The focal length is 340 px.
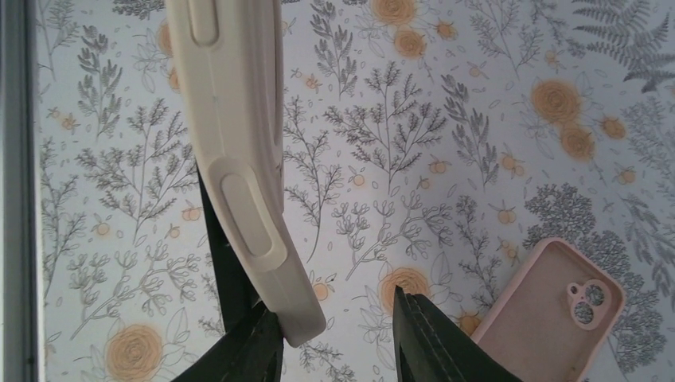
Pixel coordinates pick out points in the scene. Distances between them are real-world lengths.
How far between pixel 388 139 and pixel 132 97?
21.9 cm

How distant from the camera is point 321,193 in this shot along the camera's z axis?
27.7 centimetres

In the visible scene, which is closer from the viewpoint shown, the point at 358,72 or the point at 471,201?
the point at 471,201

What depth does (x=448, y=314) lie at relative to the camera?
0.262 m

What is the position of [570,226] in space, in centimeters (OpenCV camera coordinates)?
(19.3, 2.7, 28.2)

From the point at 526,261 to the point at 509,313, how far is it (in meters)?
0.042

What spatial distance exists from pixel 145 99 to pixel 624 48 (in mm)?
442

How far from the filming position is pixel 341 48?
1.006ft

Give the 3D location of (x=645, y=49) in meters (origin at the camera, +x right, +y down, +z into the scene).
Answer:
(0.294, -0.138, 0.324)

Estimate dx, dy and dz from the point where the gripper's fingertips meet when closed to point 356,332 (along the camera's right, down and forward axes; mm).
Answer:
(11, 69, 160)

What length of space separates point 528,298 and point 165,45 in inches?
14.53

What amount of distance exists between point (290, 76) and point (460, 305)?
0.236m

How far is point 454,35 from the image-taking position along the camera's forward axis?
0.316 metres

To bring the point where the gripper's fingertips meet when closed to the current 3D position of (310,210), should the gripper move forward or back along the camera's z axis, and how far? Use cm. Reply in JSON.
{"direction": "forward", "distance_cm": 17.8}

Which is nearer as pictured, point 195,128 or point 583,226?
point 195,128

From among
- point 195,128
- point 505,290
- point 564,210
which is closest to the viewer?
point 195,128

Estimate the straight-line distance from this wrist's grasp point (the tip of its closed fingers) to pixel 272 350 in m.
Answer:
0.023

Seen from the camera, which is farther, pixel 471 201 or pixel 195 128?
pixel 471 201

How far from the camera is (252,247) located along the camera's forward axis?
70 mm

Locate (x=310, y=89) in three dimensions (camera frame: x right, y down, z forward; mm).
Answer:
(-25, -91, 296)

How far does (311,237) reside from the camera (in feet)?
0.882

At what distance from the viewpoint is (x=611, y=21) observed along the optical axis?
1.081ft

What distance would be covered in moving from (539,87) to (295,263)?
12.70 inches

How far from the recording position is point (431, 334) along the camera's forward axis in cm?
7.0

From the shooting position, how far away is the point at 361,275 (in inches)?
10.42

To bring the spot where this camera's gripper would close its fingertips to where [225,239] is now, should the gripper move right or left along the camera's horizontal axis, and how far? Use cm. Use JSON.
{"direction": "left", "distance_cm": 2.6}

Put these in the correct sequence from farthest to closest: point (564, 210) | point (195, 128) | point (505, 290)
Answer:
point (564, 210)
point (505, 290)
point (195, 128)
